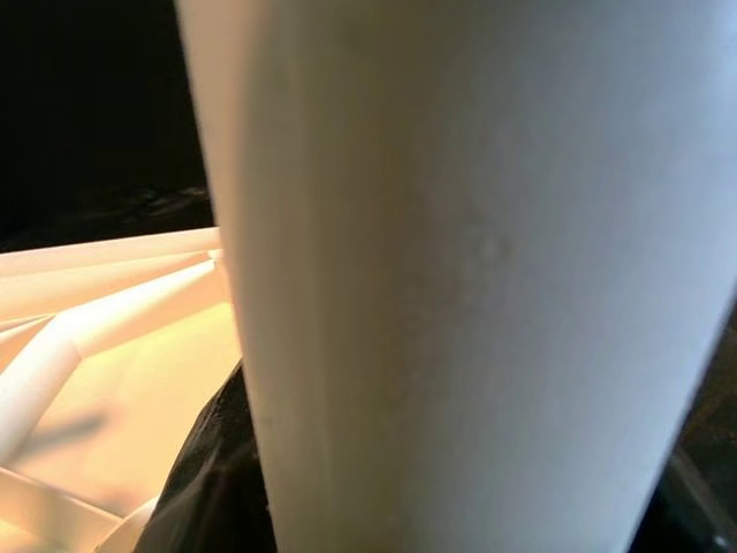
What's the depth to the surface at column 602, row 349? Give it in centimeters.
5.0 centimeters.
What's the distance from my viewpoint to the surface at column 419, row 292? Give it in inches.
1.9 inches.
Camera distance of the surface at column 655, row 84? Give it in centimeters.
4.0 centimeters.
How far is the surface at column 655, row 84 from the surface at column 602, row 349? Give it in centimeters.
2.6 centimeters.
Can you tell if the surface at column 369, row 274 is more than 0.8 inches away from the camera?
Yes.
